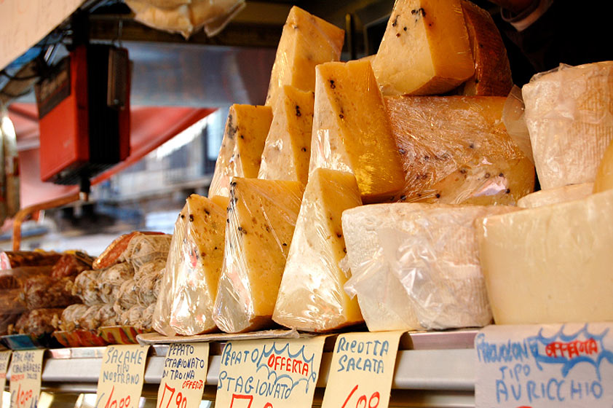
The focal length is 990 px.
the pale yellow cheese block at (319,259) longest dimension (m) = 0.18
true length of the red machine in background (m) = 0.33
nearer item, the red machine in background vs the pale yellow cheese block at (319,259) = pale yellow cheese block
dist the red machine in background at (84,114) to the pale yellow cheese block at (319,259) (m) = 1.30
